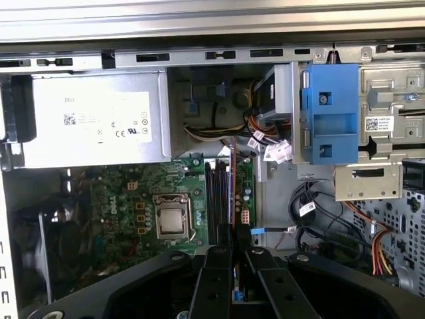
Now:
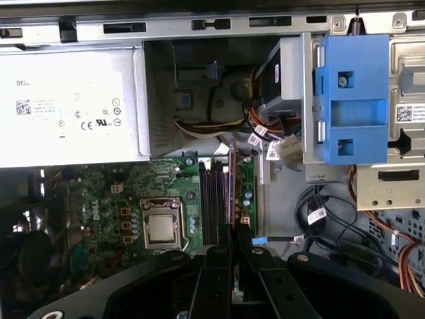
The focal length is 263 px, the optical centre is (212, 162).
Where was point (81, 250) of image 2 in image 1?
[100, 240]
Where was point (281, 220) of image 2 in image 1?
[276, 213]
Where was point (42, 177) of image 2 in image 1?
[69, 176]
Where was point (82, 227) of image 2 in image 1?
[102, 220]
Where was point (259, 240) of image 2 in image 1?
[257, 231]
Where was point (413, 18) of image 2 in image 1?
[376, 51]
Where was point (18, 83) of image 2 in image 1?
[66, 100]
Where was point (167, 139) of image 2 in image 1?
[179, 143]
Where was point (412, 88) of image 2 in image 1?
[377, 104]
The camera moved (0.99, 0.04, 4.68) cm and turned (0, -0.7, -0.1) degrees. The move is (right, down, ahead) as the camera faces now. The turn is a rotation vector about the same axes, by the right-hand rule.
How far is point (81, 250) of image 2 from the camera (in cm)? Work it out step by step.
Match in image 1: (100, 240)
Lens distortion: small
Without the rotation = (100, 240) rotated by (0, 0.7, 0.1) degrees = (104, 239)
Parallax in x = 104 - 81 = 23 px
Pixels from centre = 104 - 212 = -108 px
Depth = (focal length * move right - pixels from centre * move ahead) / parallax = (263 * 0.99 - (-108) * 4.68) / 23 = (260.37 - (-505.44)) / 23 = 765.81 / 23 = 33.3 cm
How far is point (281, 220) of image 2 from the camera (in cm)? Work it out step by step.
Match in image 1: (276, 213)
Lens distortion: small
Without the rotation = (276, 213) rotated by (0, 0.7, 0.1) degrees = (279, 213)
Parallax in y = 213 - 220 = -7 px, too small to triangulate
Depth by eye ≈ 35.2 cm
